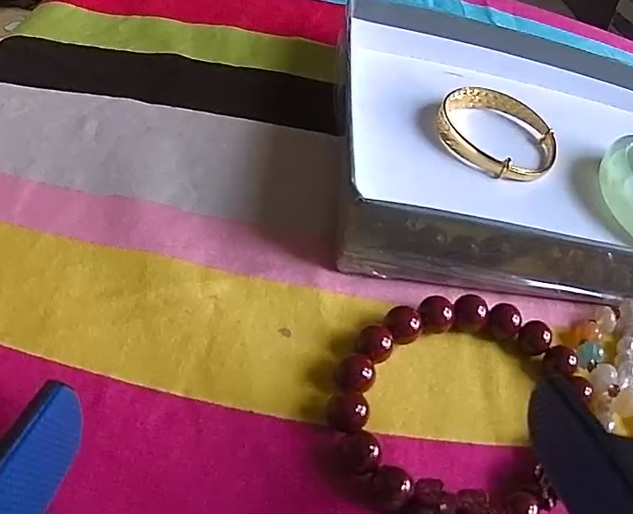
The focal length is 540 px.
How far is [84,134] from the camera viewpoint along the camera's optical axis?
0.682 ft

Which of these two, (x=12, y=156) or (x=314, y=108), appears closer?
(x=12, y=156)

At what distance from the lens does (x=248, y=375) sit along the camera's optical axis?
0.490ft

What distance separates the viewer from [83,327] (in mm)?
150

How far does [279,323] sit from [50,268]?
7.6 centimetres

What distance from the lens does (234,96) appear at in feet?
0.79

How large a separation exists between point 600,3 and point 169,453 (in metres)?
1.26

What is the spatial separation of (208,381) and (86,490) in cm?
4.6

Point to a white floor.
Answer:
(493,77)

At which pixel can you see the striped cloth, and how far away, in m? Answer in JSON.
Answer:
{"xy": [131, 271], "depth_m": 0.166}

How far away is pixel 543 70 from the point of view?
29.0 cm

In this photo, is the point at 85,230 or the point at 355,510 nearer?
the point at 355,510

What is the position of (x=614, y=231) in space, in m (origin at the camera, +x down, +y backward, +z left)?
(-0.010, -0.215, -0.132)

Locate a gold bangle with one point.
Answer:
(498, 134)

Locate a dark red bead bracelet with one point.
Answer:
(427, 420)

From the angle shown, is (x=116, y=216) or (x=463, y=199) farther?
(x=463, y=199)

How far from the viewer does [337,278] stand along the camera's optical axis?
178 millimetres

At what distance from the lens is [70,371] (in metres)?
0.14

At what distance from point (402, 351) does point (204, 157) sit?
0.11m

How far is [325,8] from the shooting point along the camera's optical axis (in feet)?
1.07

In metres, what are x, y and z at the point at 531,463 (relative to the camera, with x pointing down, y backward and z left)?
(0.060, -0.142, -0.062)
